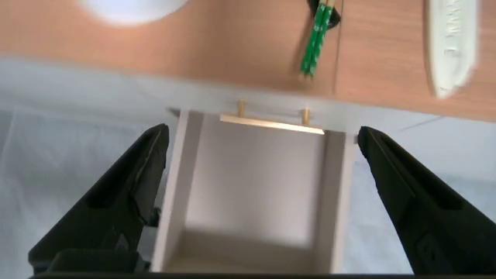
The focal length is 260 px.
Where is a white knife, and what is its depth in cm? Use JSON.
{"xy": [451, 39], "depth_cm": 23.1}
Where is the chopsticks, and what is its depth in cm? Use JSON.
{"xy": [317, 43], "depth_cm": 23.5}
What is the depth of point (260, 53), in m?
0.241
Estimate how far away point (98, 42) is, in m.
0.243
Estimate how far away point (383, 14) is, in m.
0.246
